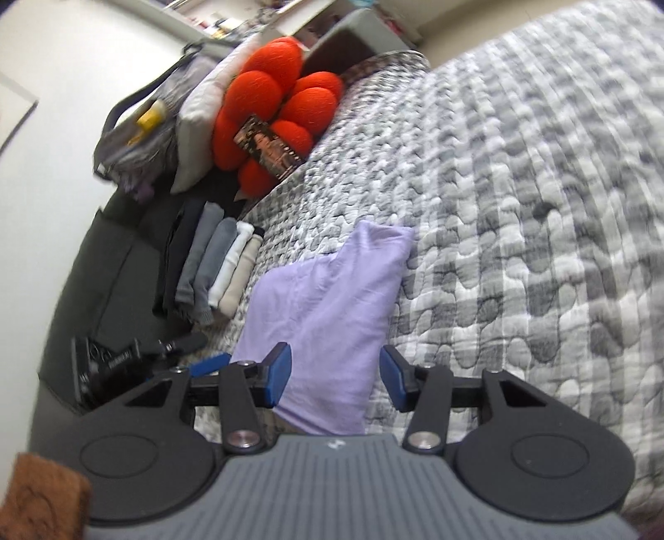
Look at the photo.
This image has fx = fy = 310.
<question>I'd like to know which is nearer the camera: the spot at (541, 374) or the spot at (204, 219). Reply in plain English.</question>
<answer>Comparing how far the spot at (541, 374) and the spot at (204, 219) are from the camera, the nearer is the spot at (541, 374).</answer>
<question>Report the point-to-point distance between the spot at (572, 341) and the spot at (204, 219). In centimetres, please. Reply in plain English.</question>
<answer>Measured point to point, the spot at (572, 341) and the spot at (204, 219) are 52.2 cm apart.</answer>
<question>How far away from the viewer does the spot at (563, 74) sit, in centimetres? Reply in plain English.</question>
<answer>The depth at the spot at (563, 74) is 15.7 cm.</answer>
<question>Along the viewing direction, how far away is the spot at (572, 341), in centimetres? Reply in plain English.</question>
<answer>The picture puts the spot at (572, 341) at a depth of 10.9 cm.</answer>
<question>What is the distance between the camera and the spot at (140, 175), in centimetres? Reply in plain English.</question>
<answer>In camera coordinates, the spot at (140, 175) has a depth of 62.4 cm.</answer>
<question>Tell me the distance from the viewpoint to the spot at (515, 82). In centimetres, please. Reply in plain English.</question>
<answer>By my estimate, the spot at (515, 82) is 20.2 cm from the camera.</answer>
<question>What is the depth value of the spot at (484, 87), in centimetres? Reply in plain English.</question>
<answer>The spot at (484, 87) has a depth from the camera of 23.4 cm.</answer>
